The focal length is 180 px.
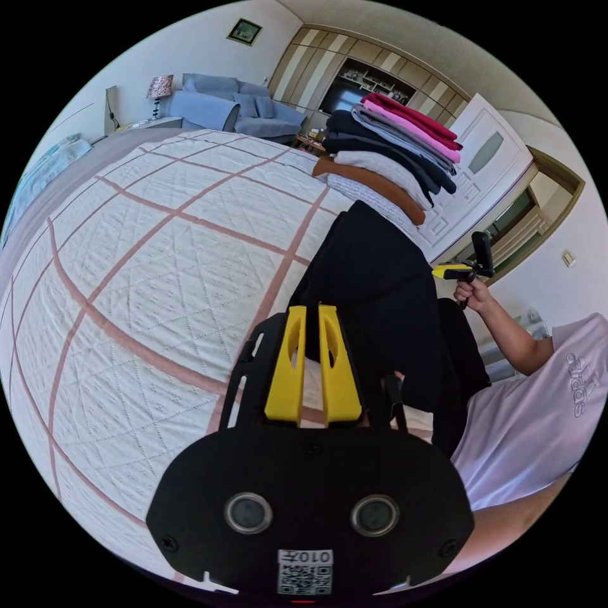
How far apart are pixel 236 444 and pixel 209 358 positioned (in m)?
0.124

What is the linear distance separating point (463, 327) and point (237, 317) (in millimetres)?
610

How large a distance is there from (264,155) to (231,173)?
217mm

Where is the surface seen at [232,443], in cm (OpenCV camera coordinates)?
(-2.4, 4.4, 4.6)

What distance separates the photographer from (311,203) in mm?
354

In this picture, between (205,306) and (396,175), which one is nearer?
(205,306)

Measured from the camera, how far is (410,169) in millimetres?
339

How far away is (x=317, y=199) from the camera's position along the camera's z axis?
375mm

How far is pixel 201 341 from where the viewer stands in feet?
0.501

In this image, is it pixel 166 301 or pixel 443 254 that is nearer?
pixel 166 301

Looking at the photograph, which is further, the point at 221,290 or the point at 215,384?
the point at 221,290

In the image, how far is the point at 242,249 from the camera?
0.223 meters

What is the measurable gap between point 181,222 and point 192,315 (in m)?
0.162

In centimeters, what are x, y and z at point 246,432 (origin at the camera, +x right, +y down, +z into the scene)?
(-2.0, 4.1, 4.9)

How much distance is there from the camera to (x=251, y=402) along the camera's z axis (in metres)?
0.064

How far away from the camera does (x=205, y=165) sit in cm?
30.9

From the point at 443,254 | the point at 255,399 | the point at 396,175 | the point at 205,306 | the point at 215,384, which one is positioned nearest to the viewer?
the point at 255,399

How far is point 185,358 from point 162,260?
5.12 inches

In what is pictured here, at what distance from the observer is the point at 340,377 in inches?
2.96

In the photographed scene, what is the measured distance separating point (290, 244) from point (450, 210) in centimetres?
234.3

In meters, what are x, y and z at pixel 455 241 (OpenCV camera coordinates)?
(1.952, -0.894, 1.718)

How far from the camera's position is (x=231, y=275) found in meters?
0.199

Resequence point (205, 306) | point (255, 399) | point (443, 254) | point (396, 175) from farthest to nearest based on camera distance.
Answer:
point (443, 254) → point (396, 175) → point (205, 306) → point (255, 399)
